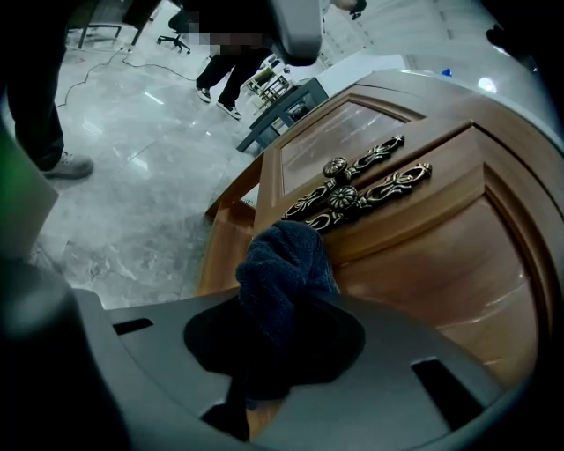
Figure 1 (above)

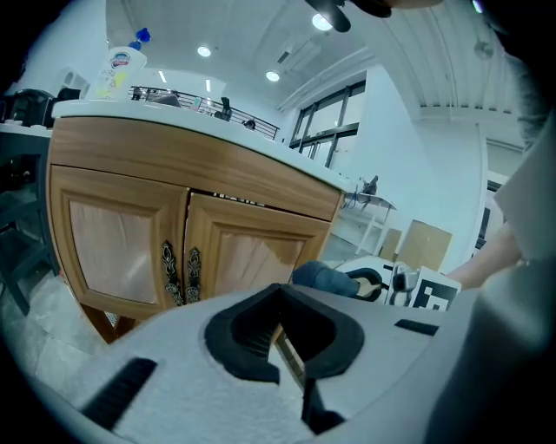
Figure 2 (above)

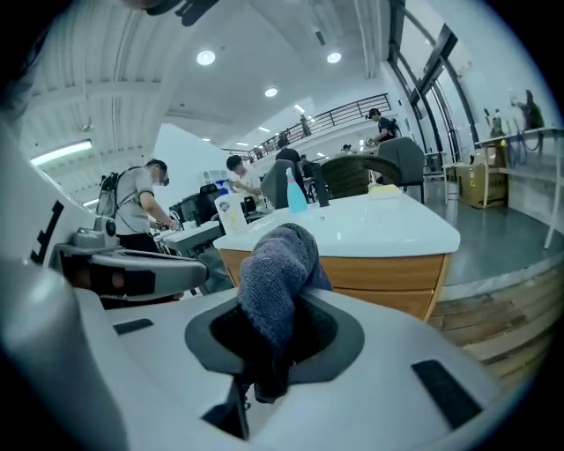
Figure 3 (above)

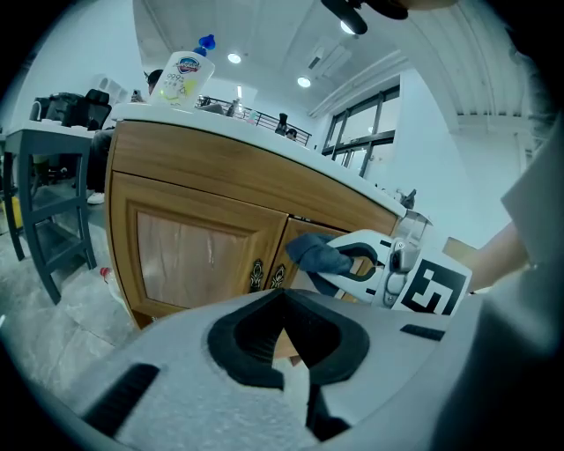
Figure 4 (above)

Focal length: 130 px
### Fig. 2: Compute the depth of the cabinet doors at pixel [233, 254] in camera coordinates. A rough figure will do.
About 8 inches.

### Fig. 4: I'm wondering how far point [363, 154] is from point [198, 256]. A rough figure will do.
About 171 inches.

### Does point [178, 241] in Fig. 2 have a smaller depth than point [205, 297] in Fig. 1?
Nope.

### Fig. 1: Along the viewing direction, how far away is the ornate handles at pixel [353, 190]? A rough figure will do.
About 3 inches.

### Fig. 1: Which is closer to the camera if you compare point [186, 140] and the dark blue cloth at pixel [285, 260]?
The dark blue cloth at pixel [285, 260].

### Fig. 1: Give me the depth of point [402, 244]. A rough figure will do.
About 3 inches.

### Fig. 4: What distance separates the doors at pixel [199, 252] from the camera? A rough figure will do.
About 7 inches.

